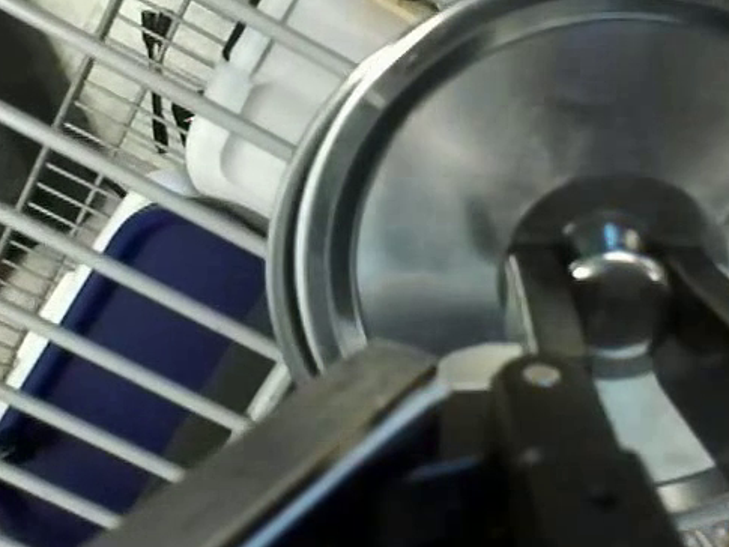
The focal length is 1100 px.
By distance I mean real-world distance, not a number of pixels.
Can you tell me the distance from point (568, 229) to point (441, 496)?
7.1 cm

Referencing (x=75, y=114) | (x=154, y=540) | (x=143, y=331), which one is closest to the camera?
(x=154, y=540)

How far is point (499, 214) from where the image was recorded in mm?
185

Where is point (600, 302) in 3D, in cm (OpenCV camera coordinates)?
(3.6, 0.4, 16.5)

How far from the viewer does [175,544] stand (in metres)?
0.098

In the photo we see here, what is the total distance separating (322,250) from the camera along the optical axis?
187mm

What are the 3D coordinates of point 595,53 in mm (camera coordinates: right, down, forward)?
(37, -35, 170)

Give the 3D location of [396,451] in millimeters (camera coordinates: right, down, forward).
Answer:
(3, 18, 113)

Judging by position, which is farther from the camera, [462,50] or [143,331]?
[143,331]

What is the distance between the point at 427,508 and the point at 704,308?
1.97 inches

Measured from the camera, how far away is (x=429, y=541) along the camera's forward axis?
4.84 inches

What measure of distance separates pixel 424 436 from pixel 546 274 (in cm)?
5.0

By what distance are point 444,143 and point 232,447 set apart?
0.082 m

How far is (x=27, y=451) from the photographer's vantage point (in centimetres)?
71.6

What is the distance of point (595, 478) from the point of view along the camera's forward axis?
9.9 centimetres

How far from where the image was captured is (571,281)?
161mm

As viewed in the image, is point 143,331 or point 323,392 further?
point 143,331

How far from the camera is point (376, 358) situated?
126 millimetres

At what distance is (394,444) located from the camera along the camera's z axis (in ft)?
0.370

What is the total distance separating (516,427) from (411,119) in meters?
0.077

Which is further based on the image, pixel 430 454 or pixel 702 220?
pixel 702 220

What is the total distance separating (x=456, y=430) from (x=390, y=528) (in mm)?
13

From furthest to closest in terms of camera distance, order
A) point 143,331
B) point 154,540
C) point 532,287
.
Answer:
point 143,331, point 532,287, point 154,540
